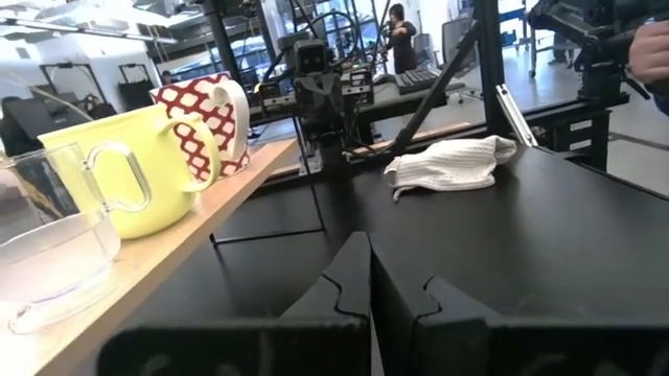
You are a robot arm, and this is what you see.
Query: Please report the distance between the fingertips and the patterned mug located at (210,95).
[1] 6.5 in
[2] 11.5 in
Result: 2
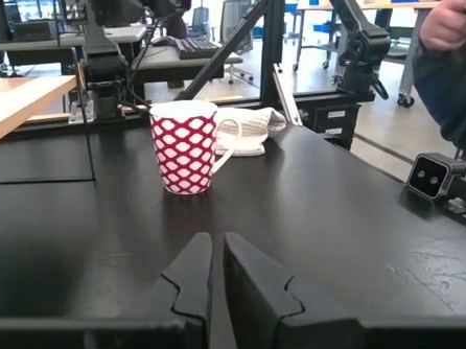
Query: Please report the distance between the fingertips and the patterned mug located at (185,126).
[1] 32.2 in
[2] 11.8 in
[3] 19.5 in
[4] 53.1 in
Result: 2
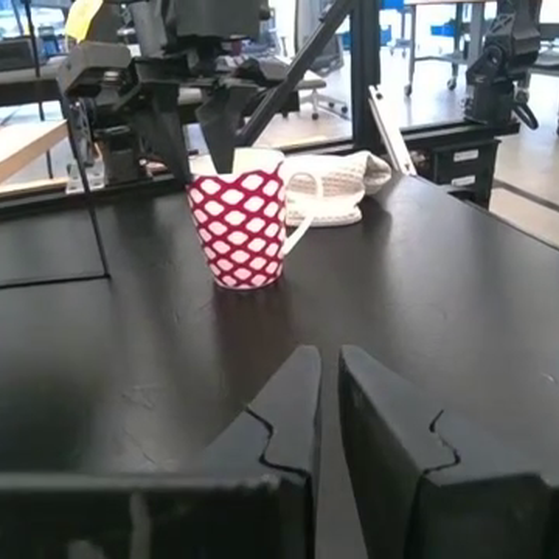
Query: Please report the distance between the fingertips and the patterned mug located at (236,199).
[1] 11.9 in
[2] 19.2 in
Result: 1
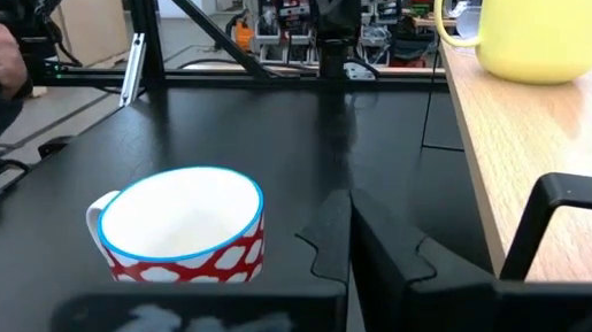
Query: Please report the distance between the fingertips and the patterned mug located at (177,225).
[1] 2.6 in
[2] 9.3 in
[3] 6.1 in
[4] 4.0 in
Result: 3
